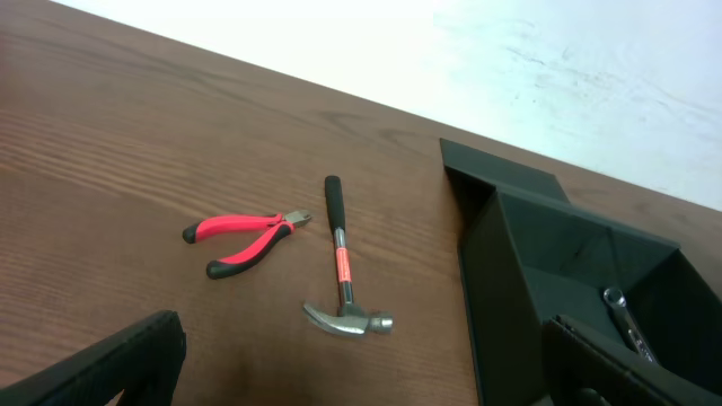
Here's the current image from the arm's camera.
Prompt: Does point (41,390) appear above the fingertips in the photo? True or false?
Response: False.

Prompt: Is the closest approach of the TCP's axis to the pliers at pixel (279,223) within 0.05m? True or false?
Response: False.

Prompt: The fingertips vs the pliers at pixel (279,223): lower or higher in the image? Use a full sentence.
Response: The fingertips are lower in the image.

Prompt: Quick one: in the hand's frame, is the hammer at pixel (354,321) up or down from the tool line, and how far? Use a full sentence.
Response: The up/down move of the end effector in its own frame that lines it up with the hammer at pixel (354,321) is 0.122m down.

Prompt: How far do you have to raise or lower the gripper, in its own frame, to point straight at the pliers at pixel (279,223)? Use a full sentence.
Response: The up/down move of the end effector in its own frame that lines it up with the pliers at pixel (279,223) is 0.082m down.

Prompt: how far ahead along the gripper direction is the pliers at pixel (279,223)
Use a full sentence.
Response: The along-axis distance from the fingertips to the pliers at pixel (279,223) works out to 0.205m.

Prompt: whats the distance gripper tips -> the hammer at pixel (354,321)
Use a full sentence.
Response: The hammer at pixel (354,321) lies roughly 0.179m from the fingertips.

